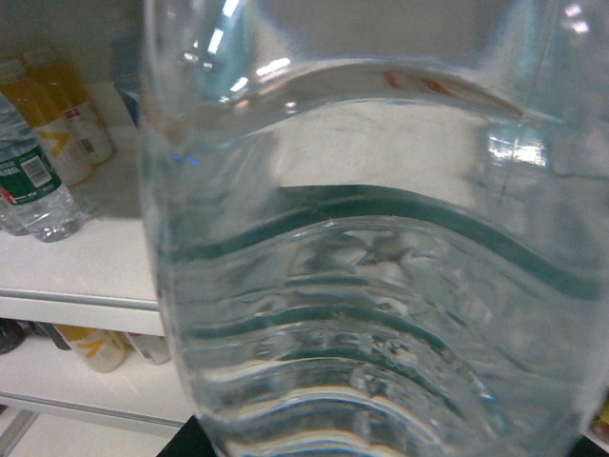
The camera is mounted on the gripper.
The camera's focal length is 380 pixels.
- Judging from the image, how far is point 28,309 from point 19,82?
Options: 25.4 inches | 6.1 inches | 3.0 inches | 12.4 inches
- 12.4 inches
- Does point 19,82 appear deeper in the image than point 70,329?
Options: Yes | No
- No
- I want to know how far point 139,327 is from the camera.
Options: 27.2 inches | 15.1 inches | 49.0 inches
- 15.1 inches
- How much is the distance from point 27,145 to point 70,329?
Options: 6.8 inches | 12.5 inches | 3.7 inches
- 12.5 inches
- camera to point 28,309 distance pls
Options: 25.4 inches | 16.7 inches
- 16.7 inches
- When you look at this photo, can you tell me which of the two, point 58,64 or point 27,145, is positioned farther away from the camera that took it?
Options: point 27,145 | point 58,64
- point 58,64
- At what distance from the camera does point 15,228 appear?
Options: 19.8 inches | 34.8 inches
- 19.8 inches
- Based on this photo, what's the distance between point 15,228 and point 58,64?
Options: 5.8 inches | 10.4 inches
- 10.4 inches
